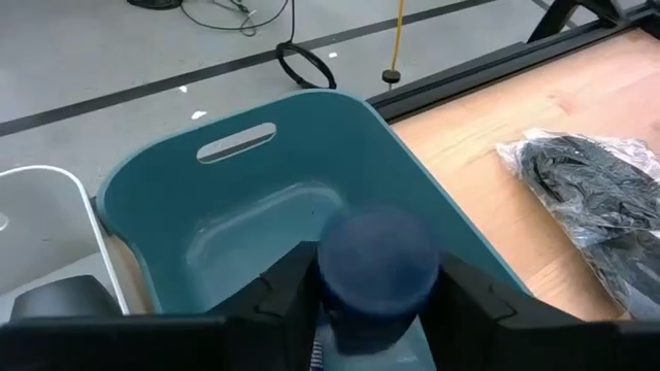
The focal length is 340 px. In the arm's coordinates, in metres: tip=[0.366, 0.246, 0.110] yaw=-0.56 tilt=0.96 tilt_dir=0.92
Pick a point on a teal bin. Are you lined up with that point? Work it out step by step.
Teal bin: pixel (209, 209)
Going straight down, the gripper lands at: (363, 246)
Gap right in the picture ≈ -0.077 m
Gap up in the picture ≈ 0.062 m
Picture right, in the arm's axes = (cos(yaw), sin(yaw)) = (cos(-0.56), sin(-0.56)) = (0.847, -0.531)
Picture up, in the arm's axes = (-sin(yaw), cos(yaw)) = (0.531, 0.847)
Move = gap right × picture right + gap up × picture up = -0.077 × (0.847, -0.531) + 0.062 × (0.531, 0.847) = (-0.032, 0.093) m
Target = tip + move = (0.366, 0.246) + (-0.032, 0.093) = (0.334, 0.339) m
Distance to move = √((-0.032)² + 0.093²) = 0.098 m
Lined up (within 0.02 m)? 0.098 ≥ 0.02, so no
